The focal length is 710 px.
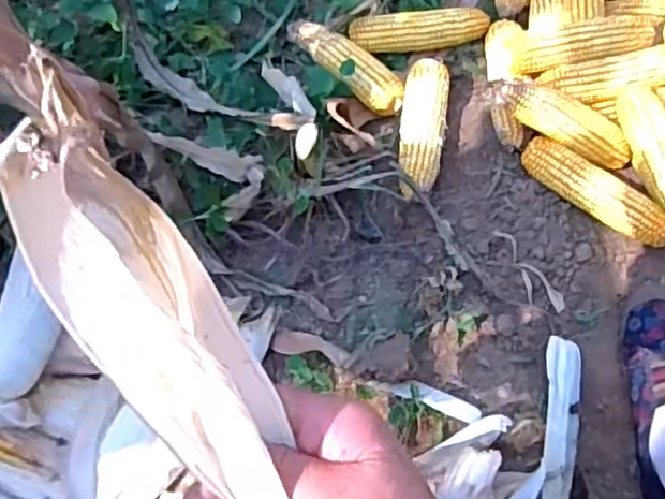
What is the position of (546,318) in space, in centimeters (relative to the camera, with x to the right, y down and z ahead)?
(24.2, 7.7, 79.5)

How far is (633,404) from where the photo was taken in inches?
28.79

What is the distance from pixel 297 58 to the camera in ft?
3.060

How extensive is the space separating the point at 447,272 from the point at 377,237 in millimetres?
91

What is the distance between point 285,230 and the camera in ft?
2.712

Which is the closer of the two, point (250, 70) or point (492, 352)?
point (492, 352)

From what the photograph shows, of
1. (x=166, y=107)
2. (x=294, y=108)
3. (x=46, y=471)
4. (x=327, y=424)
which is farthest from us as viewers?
(x=166, y=107)

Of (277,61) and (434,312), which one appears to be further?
(277,61)

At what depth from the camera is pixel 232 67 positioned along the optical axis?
0.914 metres

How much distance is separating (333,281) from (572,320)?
10.70 inches

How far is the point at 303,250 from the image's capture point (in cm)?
83.1

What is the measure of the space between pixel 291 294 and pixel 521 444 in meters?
0.295

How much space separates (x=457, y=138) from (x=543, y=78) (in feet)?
0.422

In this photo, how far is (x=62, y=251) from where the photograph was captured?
246 millimetres

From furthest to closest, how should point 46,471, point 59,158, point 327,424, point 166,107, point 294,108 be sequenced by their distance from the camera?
1. point 166,107
2. point 294,108
3. point 46,471
4. point 327,424
5. point 59,158

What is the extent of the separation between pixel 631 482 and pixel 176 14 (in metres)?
0.781

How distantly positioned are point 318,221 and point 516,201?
0.786 feet

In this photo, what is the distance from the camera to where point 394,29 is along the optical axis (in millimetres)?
912

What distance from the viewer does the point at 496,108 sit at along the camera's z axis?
2.763 feet

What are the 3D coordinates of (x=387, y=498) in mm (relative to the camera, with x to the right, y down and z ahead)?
(21, 89, 267)

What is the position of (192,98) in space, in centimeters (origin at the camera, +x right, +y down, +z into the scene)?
(-17.0, -18.8, 88.5)

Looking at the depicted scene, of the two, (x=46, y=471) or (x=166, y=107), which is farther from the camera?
(x=166, y=107)

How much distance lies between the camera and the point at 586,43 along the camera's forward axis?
0.817 m
